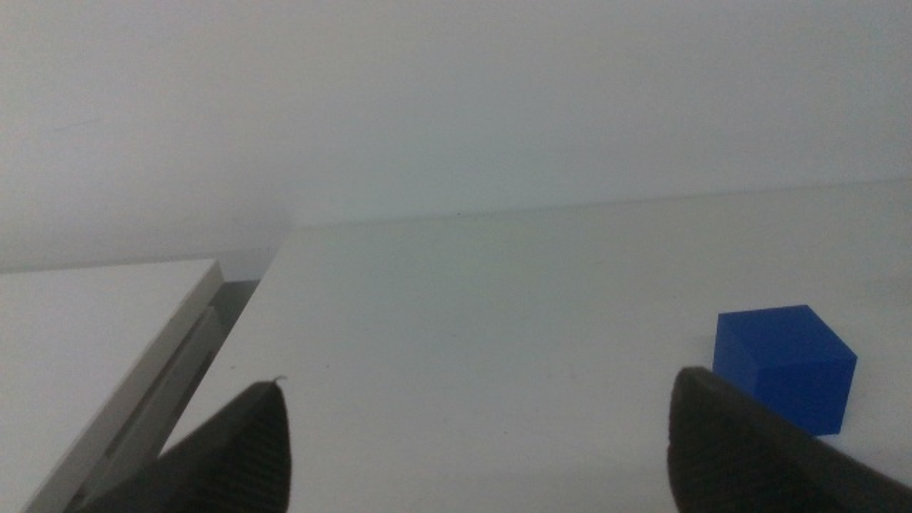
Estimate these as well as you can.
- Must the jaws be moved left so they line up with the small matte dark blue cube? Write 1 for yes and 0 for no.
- 0
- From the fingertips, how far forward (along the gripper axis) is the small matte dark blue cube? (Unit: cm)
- 17.9 cm
